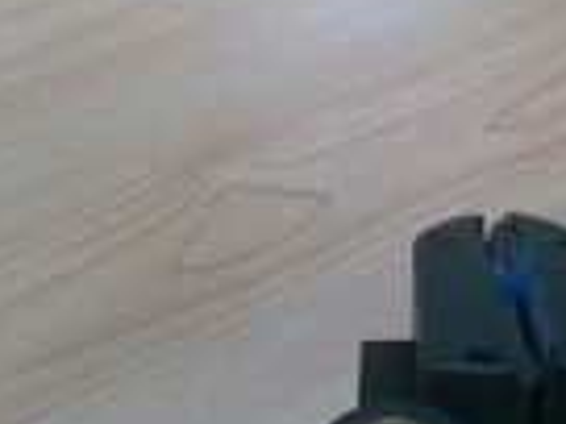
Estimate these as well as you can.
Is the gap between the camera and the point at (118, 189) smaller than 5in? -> No
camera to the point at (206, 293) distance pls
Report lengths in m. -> 0.159m
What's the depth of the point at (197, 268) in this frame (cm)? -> 16.2cm
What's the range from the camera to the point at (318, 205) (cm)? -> 17.0cm
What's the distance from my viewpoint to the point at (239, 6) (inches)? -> 7.8in
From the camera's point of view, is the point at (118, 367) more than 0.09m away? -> Yes
